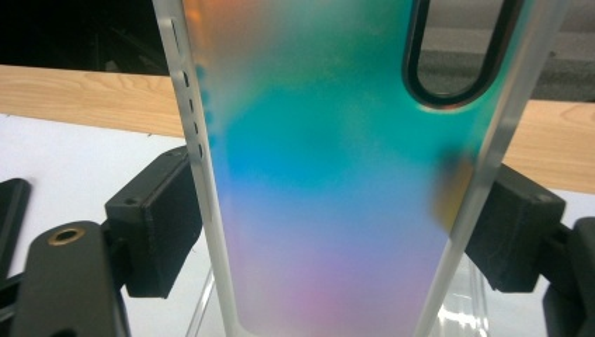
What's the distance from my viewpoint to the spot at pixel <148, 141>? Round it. It's about 0.28m away.
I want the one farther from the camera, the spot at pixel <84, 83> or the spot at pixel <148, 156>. It would be the spot at pixel <84, 83>.
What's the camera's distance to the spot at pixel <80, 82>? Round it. Roughly 0.40m.
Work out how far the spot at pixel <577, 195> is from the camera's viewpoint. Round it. That's 0.20m.
